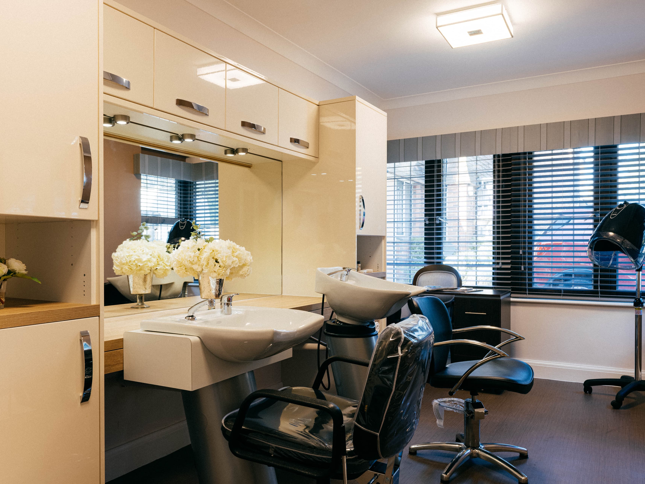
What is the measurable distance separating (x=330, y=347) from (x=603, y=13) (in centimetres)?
273

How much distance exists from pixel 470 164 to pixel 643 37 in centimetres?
163

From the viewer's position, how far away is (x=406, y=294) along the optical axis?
2.29 m

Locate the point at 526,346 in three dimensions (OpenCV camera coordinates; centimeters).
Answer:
(184, 95, 425)

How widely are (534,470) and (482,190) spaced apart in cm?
269

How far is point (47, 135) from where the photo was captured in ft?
4.66

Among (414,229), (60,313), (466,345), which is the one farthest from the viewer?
(414,229)

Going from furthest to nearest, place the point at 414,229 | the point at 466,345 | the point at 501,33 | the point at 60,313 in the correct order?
the point at 414,229
the point at 466,345
the point at 501,33
the point at 60,313

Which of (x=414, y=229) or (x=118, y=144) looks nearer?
(x=118, y=144)

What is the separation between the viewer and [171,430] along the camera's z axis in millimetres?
2639

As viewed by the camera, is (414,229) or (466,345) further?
(414,229)

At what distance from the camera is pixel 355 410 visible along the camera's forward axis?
177cm

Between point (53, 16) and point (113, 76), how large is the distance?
1.43 feet

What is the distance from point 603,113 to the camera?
13.0ft

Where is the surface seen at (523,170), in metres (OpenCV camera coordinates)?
(1.84, -0.66, 4.31)

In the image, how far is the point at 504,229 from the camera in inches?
173

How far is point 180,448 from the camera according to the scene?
2697 mm

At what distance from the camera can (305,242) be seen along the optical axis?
330 centimetres

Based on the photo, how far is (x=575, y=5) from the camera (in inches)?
114

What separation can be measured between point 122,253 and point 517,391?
199 cm

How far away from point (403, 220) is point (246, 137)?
2576mm

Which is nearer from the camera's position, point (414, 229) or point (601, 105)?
point (601, 105)

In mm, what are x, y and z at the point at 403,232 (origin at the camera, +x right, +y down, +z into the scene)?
(832, -99, 4844)
